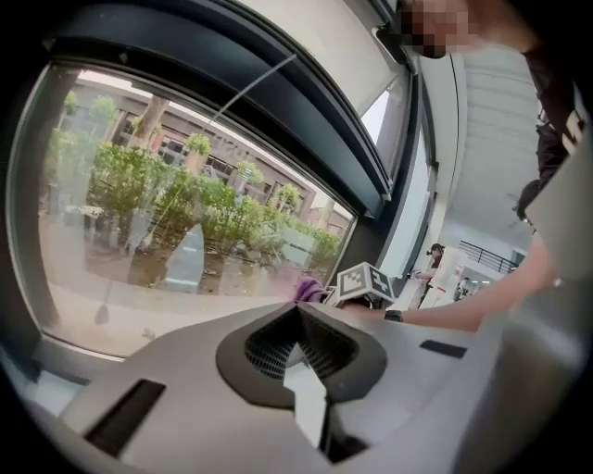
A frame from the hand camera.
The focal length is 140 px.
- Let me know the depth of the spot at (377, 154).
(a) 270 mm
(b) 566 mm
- a
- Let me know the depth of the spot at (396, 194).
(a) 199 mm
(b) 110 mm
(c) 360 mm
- c
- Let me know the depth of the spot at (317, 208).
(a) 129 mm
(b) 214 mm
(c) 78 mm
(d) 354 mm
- d
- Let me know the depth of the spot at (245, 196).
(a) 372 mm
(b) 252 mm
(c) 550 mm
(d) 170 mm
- b
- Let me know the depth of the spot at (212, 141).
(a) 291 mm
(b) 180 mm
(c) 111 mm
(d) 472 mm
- b
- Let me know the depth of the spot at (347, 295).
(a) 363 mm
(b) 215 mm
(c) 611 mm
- b
